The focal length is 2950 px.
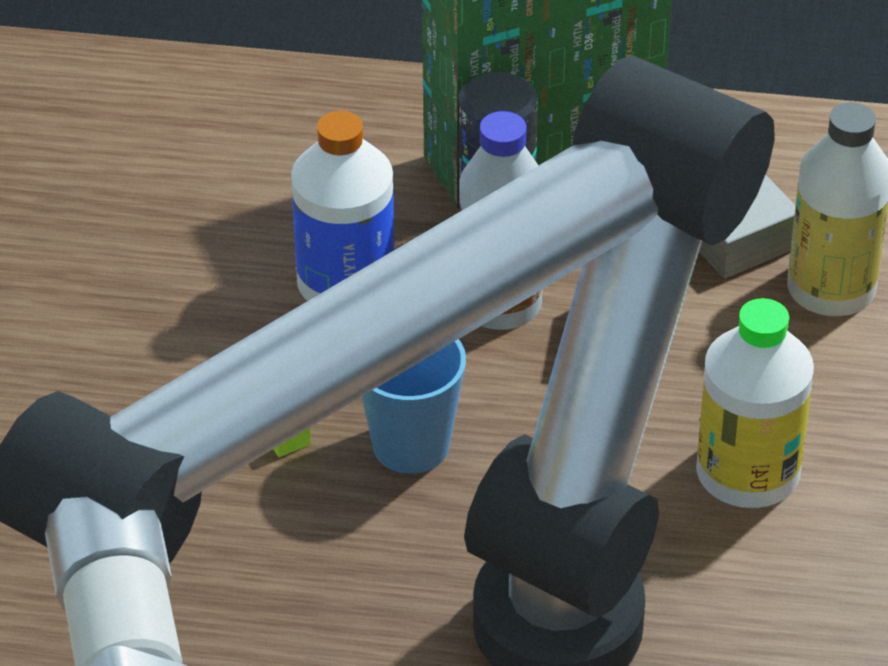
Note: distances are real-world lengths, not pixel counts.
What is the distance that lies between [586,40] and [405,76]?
208 millimetres

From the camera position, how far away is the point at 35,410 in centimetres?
160.6

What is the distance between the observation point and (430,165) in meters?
2.124

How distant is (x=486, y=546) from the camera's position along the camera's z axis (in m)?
1.745

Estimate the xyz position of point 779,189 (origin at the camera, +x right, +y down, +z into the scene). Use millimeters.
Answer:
(234, -100, 2055)

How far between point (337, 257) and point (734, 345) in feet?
0.987

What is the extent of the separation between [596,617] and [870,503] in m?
0.223

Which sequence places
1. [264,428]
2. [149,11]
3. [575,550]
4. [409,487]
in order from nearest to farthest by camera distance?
1. [264,428]
2. [575,550]
3. [409,487]
4. [149,11]

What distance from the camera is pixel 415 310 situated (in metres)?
1.612

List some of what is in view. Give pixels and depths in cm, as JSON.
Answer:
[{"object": "cup", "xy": [416, 412], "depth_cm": 186.3}]

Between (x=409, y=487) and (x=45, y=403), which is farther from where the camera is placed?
(x=409, y=487)

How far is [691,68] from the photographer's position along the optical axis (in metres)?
3.269

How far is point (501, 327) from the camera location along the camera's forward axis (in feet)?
6.587

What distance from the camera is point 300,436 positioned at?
1925mm

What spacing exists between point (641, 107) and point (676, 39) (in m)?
1.691

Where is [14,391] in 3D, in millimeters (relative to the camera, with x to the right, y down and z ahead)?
(-287, 39, 1970)

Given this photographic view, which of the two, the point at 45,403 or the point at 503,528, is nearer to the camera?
the point at 45,403

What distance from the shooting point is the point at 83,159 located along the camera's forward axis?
2.133m
